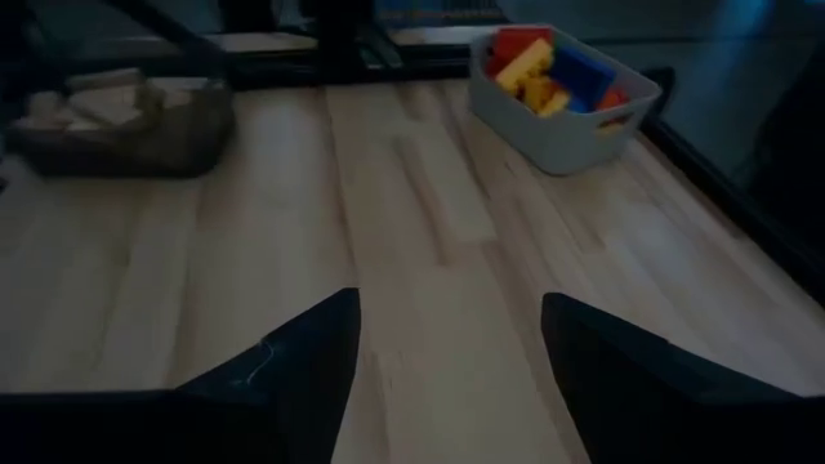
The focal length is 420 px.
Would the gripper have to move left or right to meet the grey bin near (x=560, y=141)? right
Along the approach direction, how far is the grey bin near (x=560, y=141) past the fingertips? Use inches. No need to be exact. 13
